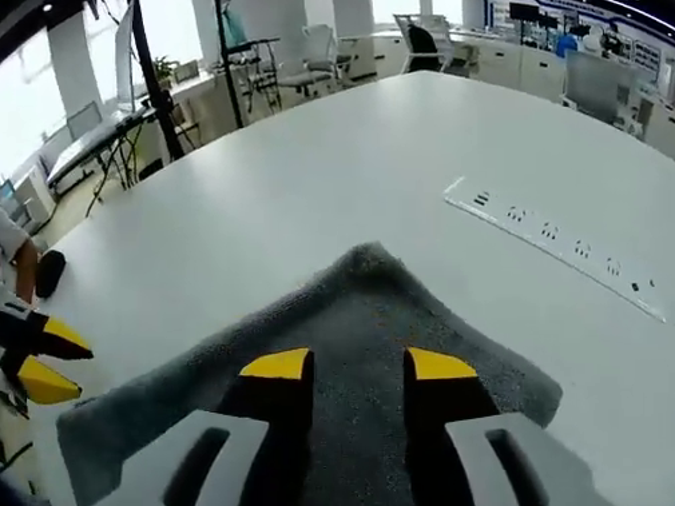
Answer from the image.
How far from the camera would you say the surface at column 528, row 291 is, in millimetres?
189 millimetres
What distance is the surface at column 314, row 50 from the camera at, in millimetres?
2500 millimetres
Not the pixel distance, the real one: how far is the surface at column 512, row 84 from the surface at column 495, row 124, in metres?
2.122 metres
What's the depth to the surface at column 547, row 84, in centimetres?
143.0 centimetres
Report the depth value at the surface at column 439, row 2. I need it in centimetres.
380.8 centimetres
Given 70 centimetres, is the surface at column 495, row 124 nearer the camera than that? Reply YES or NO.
YES
